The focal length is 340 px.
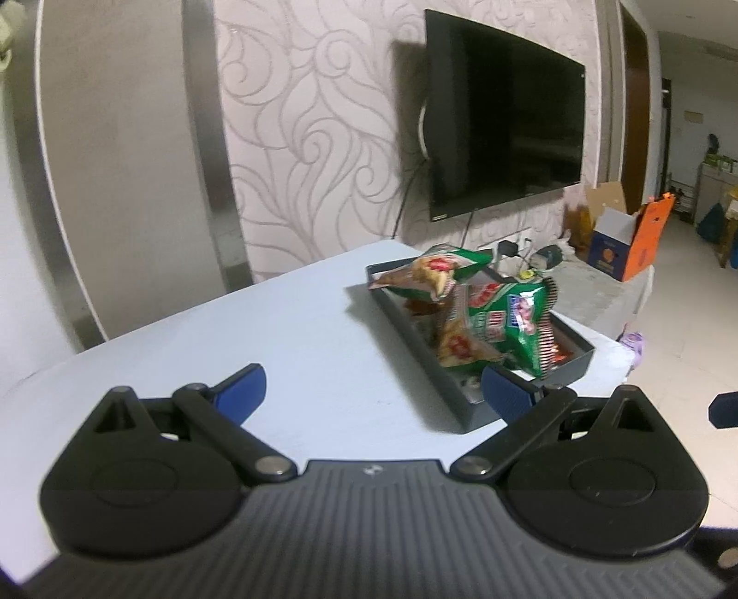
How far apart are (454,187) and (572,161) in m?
0.75

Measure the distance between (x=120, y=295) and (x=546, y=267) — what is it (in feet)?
4.77

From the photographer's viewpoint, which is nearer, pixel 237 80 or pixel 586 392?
pixel 586 392

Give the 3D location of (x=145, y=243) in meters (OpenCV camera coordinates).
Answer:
(-0.405, -0.073, 0.508)

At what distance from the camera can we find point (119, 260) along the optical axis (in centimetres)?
48.5

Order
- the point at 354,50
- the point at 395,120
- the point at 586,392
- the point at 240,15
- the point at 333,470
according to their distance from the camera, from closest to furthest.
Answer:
the point at 333,470, the point at 586,392, the point at 240,15, the point at 354,50, the point at 395,120

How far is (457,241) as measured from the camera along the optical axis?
3.440ft

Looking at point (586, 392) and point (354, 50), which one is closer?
point (586, 392)

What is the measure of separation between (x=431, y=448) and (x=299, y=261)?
56.8 centimetres

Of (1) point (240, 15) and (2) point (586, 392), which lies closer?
(2) point (586, 392)

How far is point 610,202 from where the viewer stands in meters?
1.36

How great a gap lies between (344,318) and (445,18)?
723 mm

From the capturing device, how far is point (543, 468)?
0.05m

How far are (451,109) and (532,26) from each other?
69.9 centimetres

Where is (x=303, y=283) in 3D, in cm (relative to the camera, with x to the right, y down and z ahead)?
(-12.0, -0.1, 57.6)

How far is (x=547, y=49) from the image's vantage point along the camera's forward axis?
85.7 cm

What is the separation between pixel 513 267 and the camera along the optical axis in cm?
129.0

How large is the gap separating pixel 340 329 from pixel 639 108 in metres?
3.30

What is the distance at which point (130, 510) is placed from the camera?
0.04 meters

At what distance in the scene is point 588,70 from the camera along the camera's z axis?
121.7 centimetres

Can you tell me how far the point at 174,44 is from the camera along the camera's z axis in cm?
39.6

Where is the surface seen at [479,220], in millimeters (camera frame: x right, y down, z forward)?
(344, -208, 1075)

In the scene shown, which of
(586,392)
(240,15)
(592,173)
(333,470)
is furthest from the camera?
(592,173)
